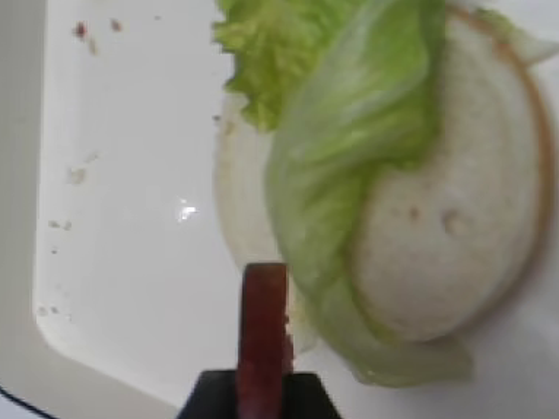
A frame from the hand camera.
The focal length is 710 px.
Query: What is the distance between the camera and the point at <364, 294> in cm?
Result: 19.0 cm
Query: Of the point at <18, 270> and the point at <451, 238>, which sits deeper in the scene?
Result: the point at <18, 270>
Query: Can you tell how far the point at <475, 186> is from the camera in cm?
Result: 17.3 cm
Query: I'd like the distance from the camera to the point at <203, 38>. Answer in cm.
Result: 22.1 cm
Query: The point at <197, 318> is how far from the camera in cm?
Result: 23.8 cm
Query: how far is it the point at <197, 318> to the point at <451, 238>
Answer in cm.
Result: 9.7 cm
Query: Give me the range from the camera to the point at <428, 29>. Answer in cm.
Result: 16.3 cm
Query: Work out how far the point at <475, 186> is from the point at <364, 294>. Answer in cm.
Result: 4.1 cm
